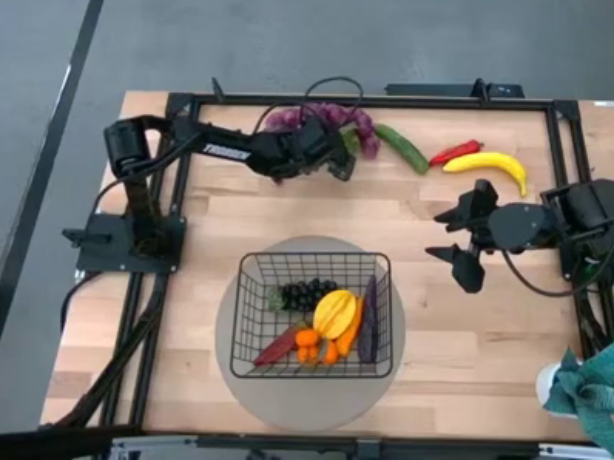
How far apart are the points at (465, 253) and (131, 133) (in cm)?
51.9
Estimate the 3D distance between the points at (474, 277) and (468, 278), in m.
0.012
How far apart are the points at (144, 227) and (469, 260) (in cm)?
58.4
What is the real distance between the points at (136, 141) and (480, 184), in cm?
53.2
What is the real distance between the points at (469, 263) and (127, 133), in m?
0.533
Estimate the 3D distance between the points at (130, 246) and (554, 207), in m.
0.771
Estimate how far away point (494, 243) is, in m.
0.741
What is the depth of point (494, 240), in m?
0.738
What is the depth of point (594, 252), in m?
0.925
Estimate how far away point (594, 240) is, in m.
0.663
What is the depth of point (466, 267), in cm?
71.8
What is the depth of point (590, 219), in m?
0.655
